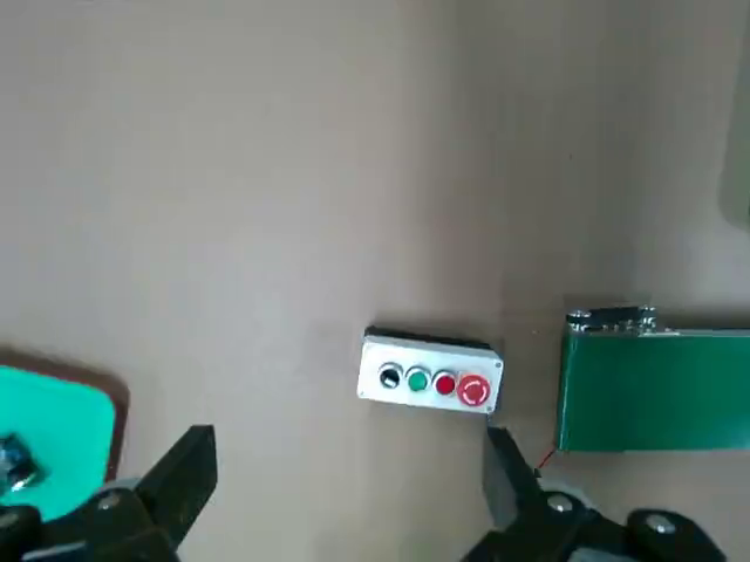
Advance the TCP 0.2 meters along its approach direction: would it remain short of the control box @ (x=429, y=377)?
Yes.

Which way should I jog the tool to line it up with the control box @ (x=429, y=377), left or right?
Right.

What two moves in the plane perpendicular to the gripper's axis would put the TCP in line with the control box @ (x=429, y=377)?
0.064 meters to the right; 0.104 meters down.

